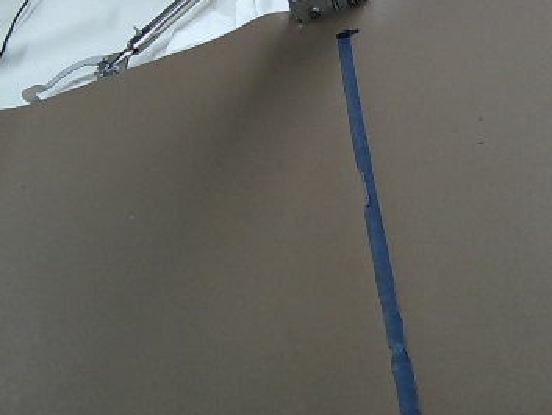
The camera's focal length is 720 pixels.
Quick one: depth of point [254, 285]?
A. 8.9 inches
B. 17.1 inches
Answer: B. 17.1 inches
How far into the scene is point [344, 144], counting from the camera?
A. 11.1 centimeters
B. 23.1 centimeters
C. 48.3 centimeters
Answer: C. 48.3 centimeters
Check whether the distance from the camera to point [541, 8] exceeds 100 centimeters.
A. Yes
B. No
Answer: B. No
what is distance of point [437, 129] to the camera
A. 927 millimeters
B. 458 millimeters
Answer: B. 458 millimeters
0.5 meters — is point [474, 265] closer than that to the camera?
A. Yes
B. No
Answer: A. Yes
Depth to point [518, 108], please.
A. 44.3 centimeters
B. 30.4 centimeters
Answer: A. 44.3 centimeters
